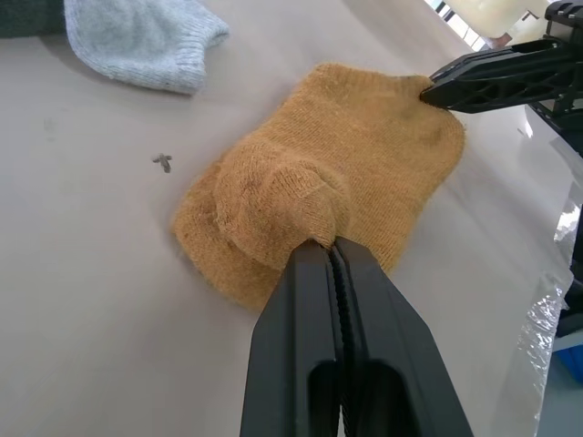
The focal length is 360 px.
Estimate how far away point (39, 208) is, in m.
0.104
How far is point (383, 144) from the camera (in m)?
0.190
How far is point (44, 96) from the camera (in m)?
0.124
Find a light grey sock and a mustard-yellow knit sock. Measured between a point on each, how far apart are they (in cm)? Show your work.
Light grey sock: pixel (142, 43), depth ~ 15.1 cm
Mustard-yellow knit sock: pixel (349, 159), depth ~ 17.1 cm
Offset in the image plane ~ 10.2 cm
Depth offset = 17.1 - 15.1 = 2.0 cm
Total distance = sqrt(offset in the image plane**2 + depth offset**2) = sqrt(10.2**2 + 2.0**2) = 10.4 cm
